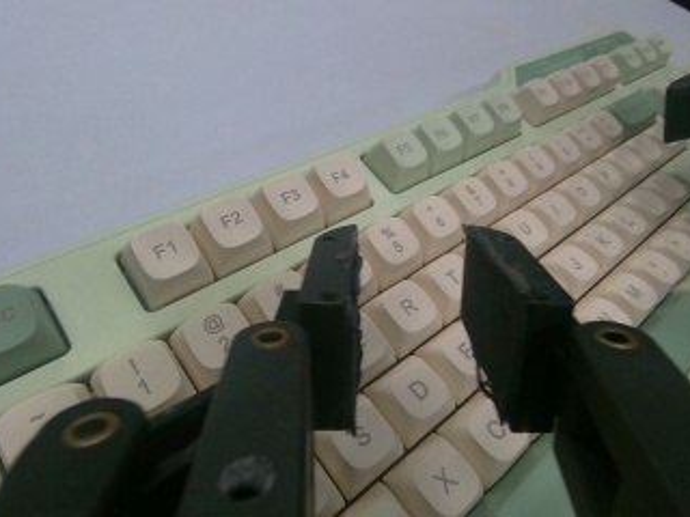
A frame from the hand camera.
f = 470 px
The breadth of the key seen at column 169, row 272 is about 18 mm.
